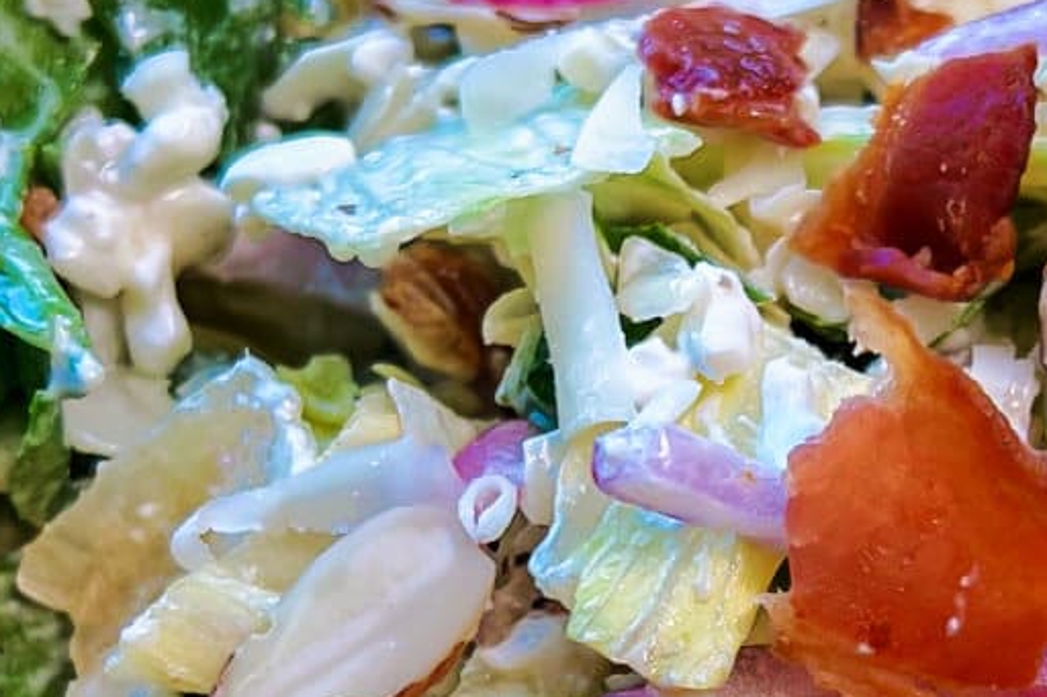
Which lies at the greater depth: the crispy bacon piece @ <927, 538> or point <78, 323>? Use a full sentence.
For the crispy bacon piece @ <927, 538> versus point <78, 323>, the deeper object is point <78, 323>.

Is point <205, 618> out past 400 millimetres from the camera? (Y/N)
N.

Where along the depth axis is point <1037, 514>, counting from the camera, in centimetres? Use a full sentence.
From the lens, point <1037, 514> is about 16.3 centimetres away.

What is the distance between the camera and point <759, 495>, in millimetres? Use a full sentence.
In this image, the depth of point <759, 495> is roughly 167 millimetres.

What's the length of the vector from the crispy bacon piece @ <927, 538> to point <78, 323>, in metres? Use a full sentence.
The estimated distance from point <78, 323> to the crispy bacon piece @ <927, 538> is 0.058 metres.

